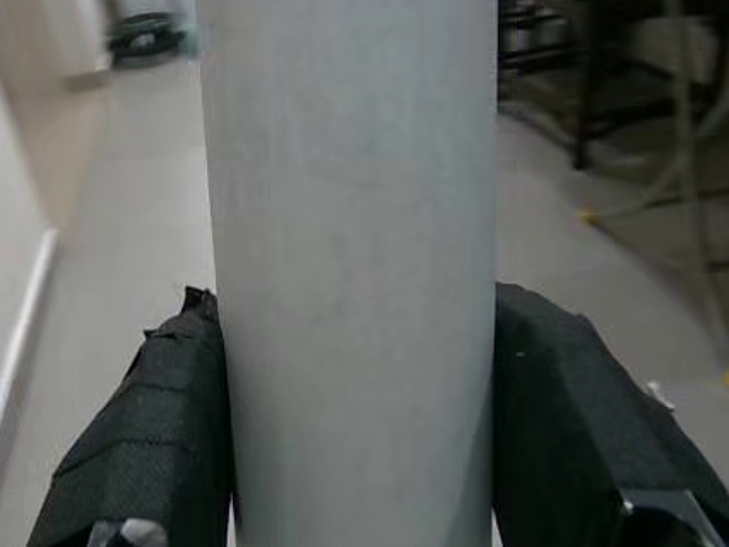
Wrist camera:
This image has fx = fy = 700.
- depth from camera for the spot at column 606, row 397
- Along the camera's viewing axis, the spot at column 606, row 397 is 2.8 inches out.
- depth of the spot at column 343, row 470
- The distance between the lens and the spot at column 343, row 470 is 3.1 inches.
- How far from the camera would you say the spot at column 272, row 269 is?
- In camera coordinates, the spot at column 272, row 269 has a depth of 3.0 inches.
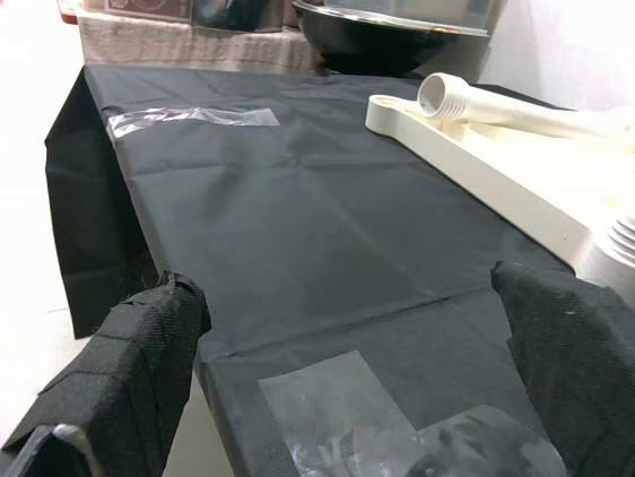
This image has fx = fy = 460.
- depth from camera for the spot at column 469, row 206
- Along the camera's viewing axis, the spot at column 469, row 206 is 15.7 inches out.
- depth of the spot at column 499, row 440
- The distance between the lens and the spot at column 499, row 440 is 7.2 inches.
- How far from the camera would you say the spot at column 385, row 103 is?
- In camera coordinates, the spot at column 385, row 103 has a depth of 20.7 inches.
